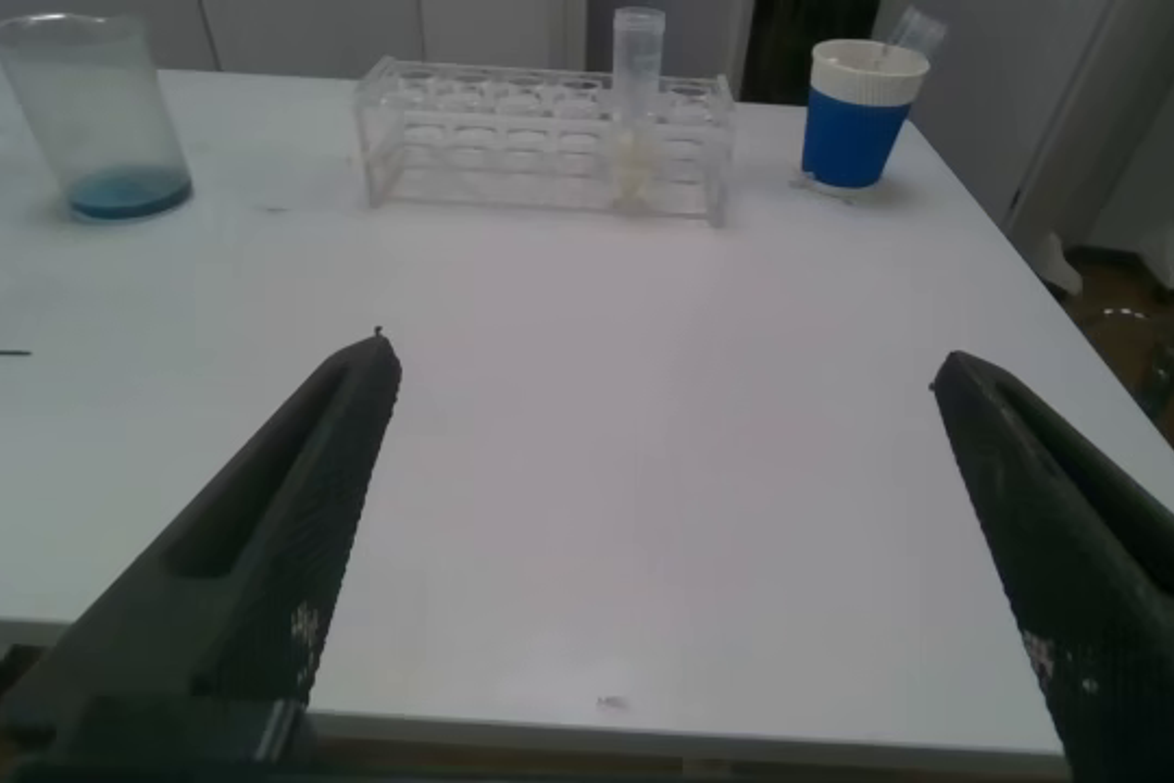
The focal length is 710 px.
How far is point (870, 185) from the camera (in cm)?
53.0
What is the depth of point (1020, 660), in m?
0.24
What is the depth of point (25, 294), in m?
0.38
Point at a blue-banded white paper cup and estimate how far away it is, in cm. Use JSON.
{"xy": [866, 72], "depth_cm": 45.2}
